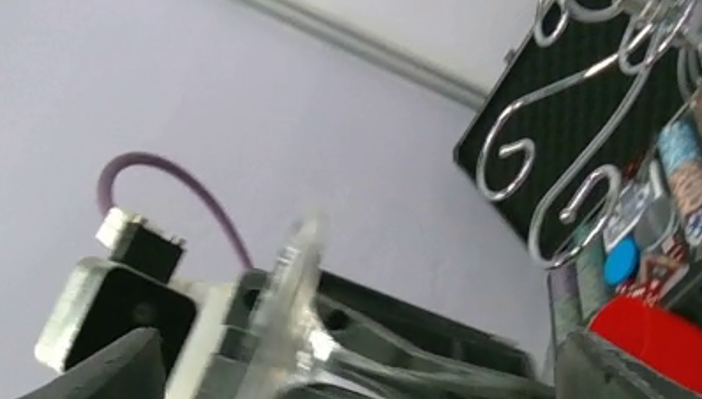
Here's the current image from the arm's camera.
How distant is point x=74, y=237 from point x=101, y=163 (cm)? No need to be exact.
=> 10 centimetres.
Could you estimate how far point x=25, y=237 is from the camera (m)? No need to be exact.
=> 0.91 metres.
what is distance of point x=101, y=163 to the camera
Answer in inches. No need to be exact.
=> 38 inches.
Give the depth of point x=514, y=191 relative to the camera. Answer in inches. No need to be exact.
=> 38 inches.
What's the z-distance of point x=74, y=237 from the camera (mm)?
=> 925 millimetres.
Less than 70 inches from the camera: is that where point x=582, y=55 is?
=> Yes.
